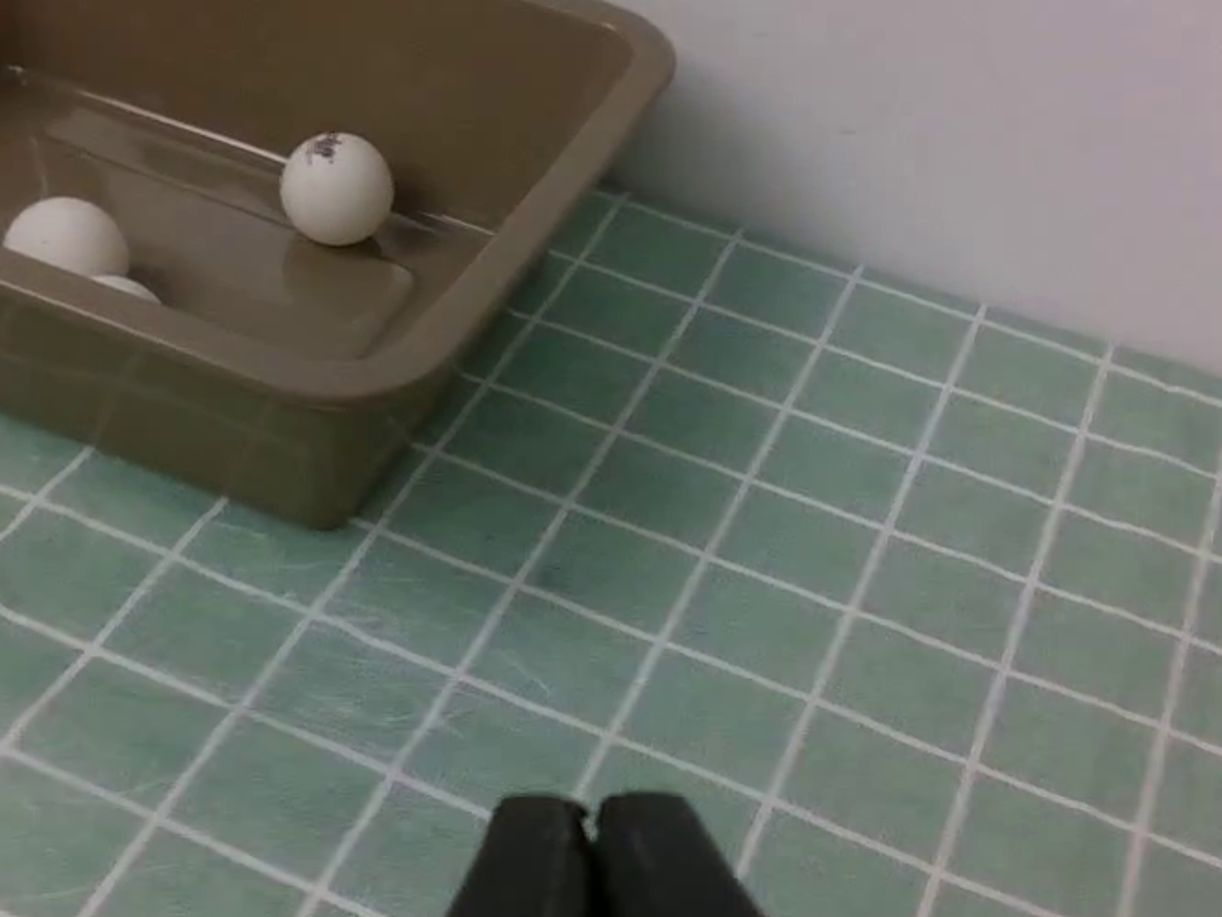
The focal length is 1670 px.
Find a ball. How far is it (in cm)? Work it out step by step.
Pixel: (331, 182)
Edge pixels: (280, 189), (392, 189)
Apparent size = 392 - 280 = 112 px
Physical size ~ 4.1 cm
Depth = focal length * physical size / apparent size = 1670 * 4.1 / 112 = 61.1 cm
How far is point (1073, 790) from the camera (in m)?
0.482
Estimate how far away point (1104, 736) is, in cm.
49.6
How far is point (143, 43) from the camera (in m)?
0.647
